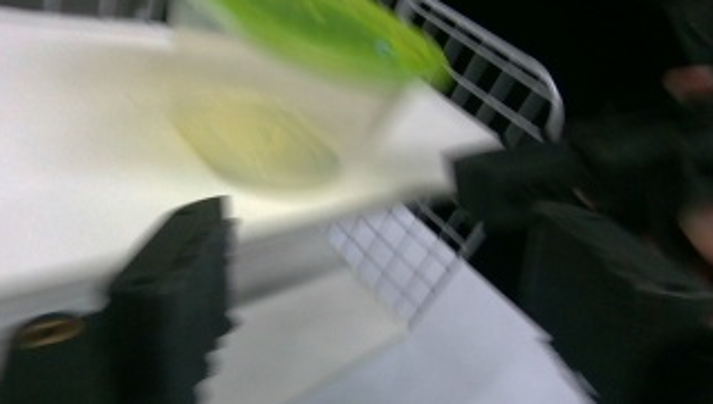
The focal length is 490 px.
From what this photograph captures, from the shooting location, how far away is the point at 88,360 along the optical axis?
0.186ft

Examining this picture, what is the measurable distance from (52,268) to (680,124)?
20.8cm

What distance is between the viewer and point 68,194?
0.459 ft

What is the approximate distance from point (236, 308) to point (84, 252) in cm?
26.7

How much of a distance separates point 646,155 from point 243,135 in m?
0.14

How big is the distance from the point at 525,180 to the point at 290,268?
0.29m

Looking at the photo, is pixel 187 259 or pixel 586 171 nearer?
pixel 187 259

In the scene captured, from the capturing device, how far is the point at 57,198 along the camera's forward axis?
136 millimetres

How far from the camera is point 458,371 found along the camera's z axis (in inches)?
17.49

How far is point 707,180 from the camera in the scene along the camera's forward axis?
0.15 m

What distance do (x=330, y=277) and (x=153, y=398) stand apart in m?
0.39

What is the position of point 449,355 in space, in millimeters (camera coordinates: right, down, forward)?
(87, 144, 455)

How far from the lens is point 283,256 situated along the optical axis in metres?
0.44

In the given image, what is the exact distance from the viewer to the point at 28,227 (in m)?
0.12

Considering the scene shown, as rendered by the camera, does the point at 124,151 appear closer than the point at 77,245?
No

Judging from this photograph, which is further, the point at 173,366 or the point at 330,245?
the point at 330,245

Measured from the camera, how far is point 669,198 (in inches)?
6.58

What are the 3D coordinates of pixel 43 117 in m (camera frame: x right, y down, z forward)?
(-0.111, -0.030, 0.168)

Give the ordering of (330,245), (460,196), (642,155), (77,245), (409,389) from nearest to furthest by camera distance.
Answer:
(77,245) < (642,155) < (460,196) < (409,389) < (330,245)

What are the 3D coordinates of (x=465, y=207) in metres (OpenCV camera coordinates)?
(0.041, 0.002, 0.188)

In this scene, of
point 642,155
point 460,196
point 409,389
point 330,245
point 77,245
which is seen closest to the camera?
point 77,245

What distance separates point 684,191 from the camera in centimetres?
16.2

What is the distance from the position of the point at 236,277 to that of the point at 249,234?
24.7 cm
